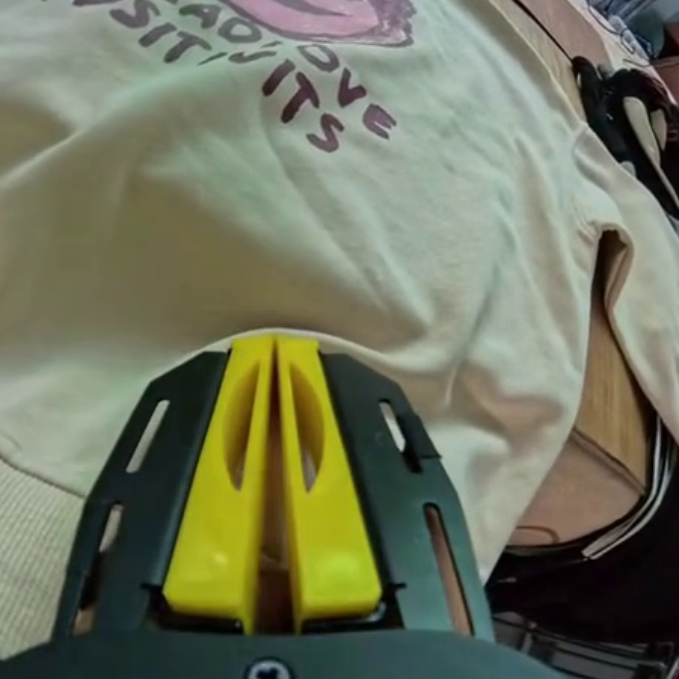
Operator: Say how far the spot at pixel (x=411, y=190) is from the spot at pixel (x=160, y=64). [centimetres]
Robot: Approx. 16.6 centimetres
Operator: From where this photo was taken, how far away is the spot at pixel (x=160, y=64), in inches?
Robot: Approx. 7.5 inches
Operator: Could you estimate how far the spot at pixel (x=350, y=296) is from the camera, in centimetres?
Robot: Approx. 21.1 centimetres
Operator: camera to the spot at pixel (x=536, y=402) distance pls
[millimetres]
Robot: Approx. 254 millimetres
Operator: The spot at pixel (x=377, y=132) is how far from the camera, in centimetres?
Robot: Approx. 26.1 centimetres
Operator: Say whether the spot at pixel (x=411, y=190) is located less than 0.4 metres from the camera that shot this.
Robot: Yes
